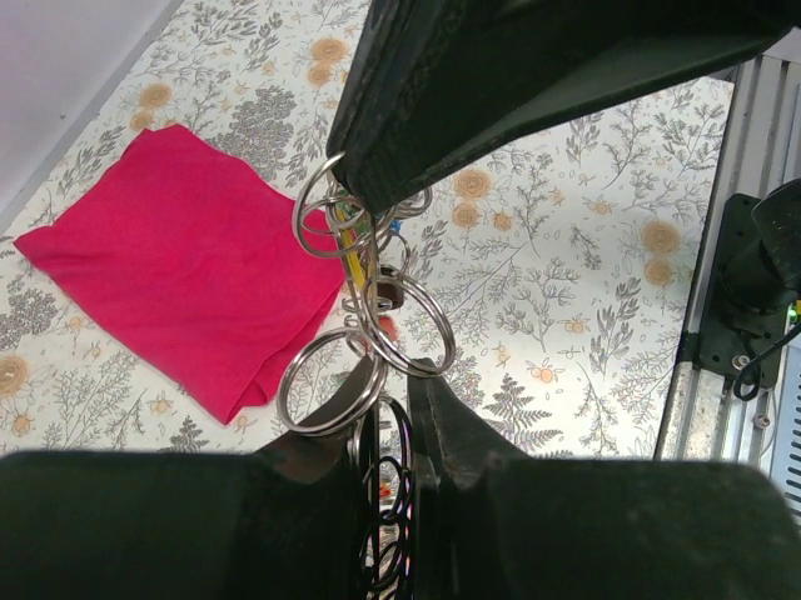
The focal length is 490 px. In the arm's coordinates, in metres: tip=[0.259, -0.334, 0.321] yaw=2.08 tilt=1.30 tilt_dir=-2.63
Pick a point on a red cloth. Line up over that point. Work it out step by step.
Red cloth: pixel (179, 253)
Spot straight below the gripper: (404, 469)
Offset right in the picture ~ -0.228 m
Offset up in the picture ~ 0.209 m
Picture right, in the arm's axes = (cos(yaw), sin(yaw)) = (cos(2.08), sin(2.08)) = (-0.487, 0.873)
Picture up, in the arm's axes = (-sin(yaw), cos(yaw)) = (-0.873, -0.487)
Move = offset right * picture right + offset up * picture up = -0.228 * (-0.487, 0.873) + 0.209 * (-0.873, -0.487) = (-0.071, -0.301) m
Target = tip + move = (0.259, -0.334) + (-0.071, -0.301) = (0.188, -0.635) m
Distance to move = sqrt((-0.071)**2 + (-0.301)**2) = 0.309 m
Already lined up (within 0.02 m)? 0.309 >= 0.02, so no
